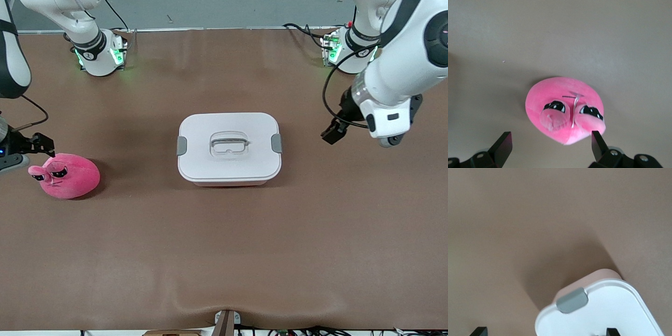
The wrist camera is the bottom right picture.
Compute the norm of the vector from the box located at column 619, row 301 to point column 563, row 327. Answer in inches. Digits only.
5.0
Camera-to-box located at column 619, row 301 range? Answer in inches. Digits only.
15.0
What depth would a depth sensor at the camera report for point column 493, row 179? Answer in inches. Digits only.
19.6
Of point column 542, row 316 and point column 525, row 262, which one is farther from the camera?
point column 525, row 262
